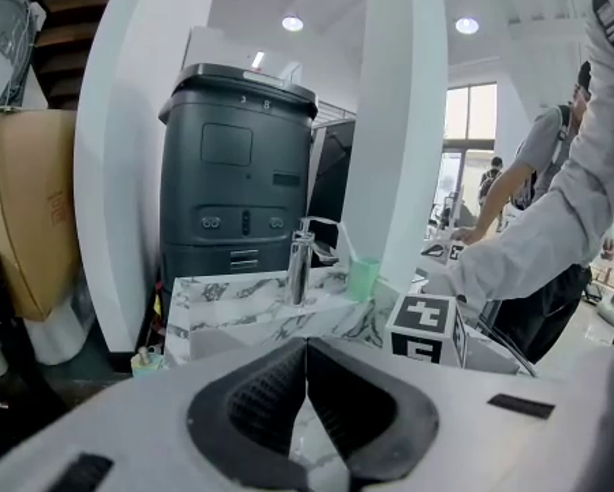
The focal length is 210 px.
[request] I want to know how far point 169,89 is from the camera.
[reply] approx. 89.1 cm
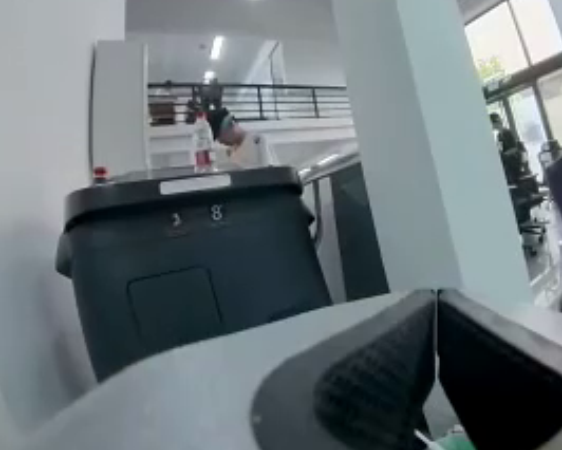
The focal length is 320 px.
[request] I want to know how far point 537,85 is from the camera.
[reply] approx. 368.0 cm
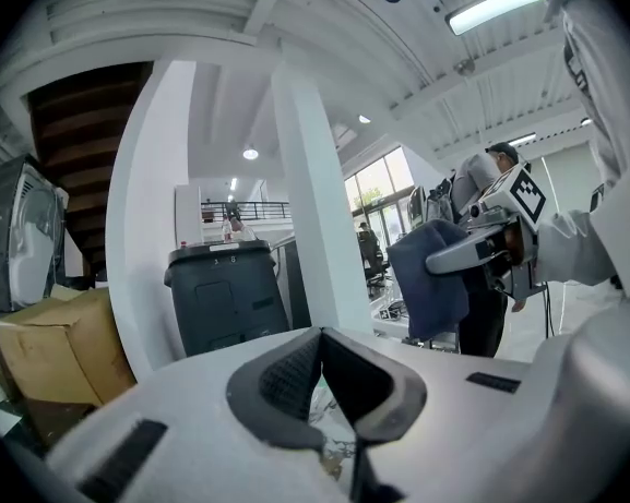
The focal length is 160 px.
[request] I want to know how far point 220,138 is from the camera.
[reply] approx. 272.4 cm
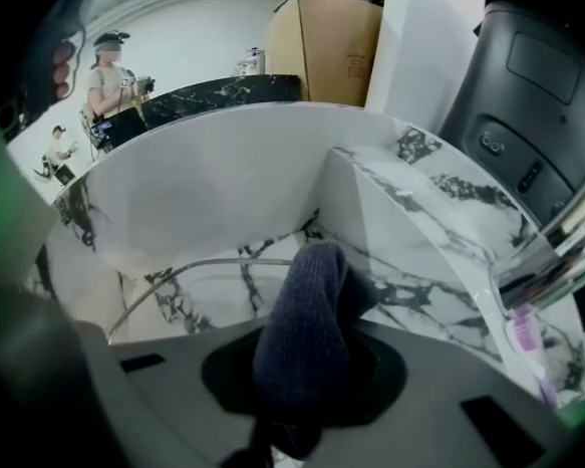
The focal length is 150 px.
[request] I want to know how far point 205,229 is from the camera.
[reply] approx. 17.0 cm
